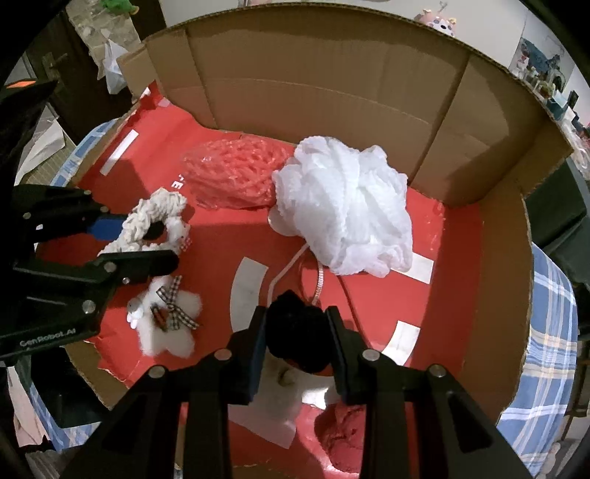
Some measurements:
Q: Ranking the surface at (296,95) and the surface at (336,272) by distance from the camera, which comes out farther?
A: The surface at (296,95)
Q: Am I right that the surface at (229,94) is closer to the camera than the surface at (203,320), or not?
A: No
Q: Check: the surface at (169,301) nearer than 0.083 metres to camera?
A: No
